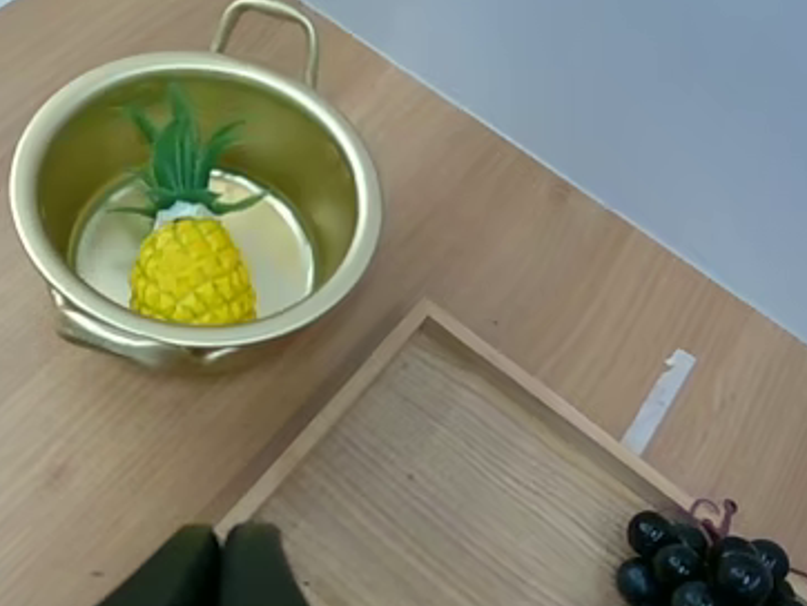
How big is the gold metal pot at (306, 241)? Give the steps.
Real size ≈ 16.0 cm
Opposite edges: (37, 267), (352, 130)
Apparent size = √((352 − 37)² + (267 − 130)²) = 344 px
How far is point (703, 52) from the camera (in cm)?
41.5
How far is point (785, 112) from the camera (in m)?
0.41
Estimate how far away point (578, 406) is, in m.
0.45
